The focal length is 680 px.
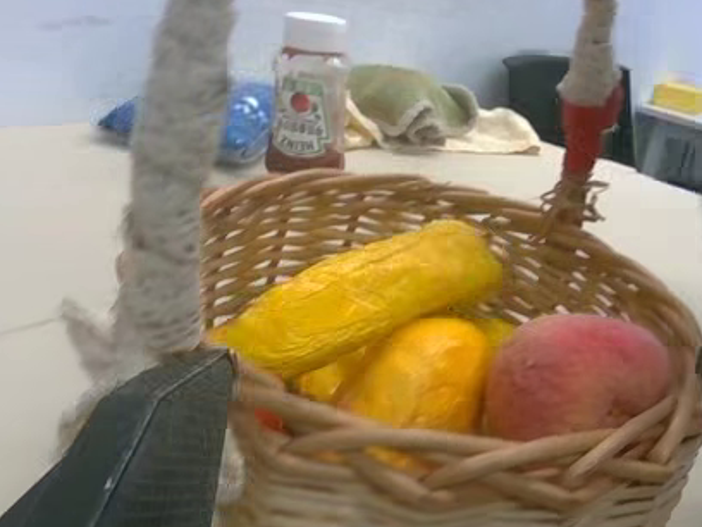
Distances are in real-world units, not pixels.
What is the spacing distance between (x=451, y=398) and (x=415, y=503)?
2.78 inches

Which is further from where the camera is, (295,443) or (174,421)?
(295,443)

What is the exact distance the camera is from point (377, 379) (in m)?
0.224

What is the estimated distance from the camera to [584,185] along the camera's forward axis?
276 millimetres

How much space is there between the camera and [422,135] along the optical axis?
0.801 meters

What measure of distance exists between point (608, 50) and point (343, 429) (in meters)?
0.168

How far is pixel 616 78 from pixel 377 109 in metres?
0.608

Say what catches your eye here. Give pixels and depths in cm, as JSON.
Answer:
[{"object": "banana", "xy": [360, 295], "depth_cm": 23.7}]

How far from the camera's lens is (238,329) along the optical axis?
0.233m

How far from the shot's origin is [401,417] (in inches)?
8.33

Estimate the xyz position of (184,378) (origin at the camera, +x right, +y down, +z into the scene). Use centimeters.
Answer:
(-2.0, 1.4, 8.4)

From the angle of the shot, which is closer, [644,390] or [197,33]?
[197,33]

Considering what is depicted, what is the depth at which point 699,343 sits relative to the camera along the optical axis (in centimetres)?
20.7

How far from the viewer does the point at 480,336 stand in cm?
23.7

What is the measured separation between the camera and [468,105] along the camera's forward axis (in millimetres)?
862

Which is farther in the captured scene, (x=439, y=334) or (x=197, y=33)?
(x=439, y=334)

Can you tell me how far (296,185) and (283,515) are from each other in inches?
6.67

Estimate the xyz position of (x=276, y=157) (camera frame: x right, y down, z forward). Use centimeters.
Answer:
(-6.5, -9.2, 61.2)
